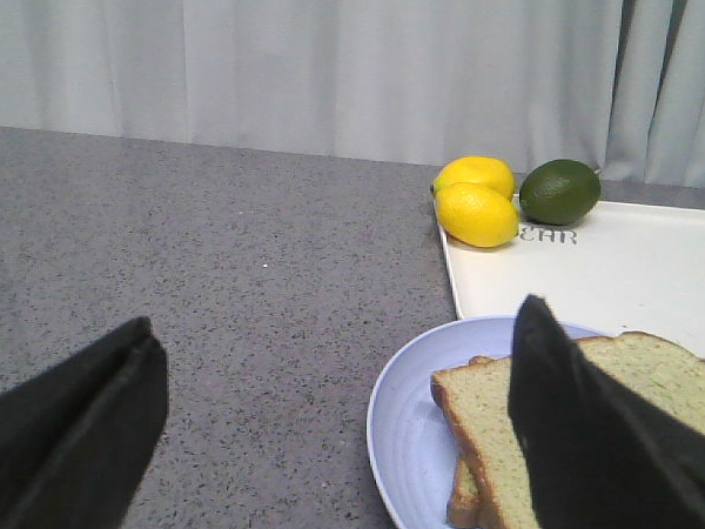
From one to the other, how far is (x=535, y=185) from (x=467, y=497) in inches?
14.60

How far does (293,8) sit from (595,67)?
1.155 feet

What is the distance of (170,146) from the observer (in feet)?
2.377

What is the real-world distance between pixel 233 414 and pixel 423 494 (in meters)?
0.121

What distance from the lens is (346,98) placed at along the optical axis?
27.44 inches

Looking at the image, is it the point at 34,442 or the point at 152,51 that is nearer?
the point at 34,442

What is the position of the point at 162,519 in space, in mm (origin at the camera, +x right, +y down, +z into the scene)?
(-93, 124, 292)

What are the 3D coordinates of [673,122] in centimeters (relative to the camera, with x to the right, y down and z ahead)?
(38.6, -17.0, 69.0)

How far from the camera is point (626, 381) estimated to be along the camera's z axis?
31.4 centimetres

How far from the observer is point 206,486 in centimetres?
30.9

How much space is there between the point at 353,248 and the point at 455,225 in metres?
0.097

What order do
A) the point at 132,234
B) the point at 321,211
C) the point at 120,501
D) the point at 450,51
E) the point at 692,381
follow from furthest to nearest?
the point at 450,51 > the point at 321,211 > the point at 132,234 > the point at 692,381 > the point at 120,501

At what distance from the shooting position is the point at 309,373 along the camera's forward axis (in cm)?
38.8

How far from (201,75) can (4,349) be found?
1.357 feet

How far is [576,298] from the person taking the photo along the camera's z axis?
48.9 cm

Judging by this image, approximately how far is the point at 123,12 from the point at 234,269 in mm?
372

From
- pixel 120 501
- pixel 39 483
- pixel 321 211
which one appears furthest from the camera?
pixel 321 211

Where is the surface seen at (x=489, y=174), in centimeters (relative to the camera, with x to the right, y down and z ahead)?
(13.5, -8.9, 56.4)

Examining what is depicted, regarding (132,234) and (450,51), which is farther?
(450,51)

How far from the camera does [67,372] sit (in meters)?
0.080

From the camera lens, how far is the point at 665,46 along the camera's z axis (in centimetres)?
65.3

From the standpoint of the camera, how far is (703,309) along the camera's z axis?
488 mm

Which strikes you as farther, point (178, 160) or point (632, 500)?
point (178, 160)
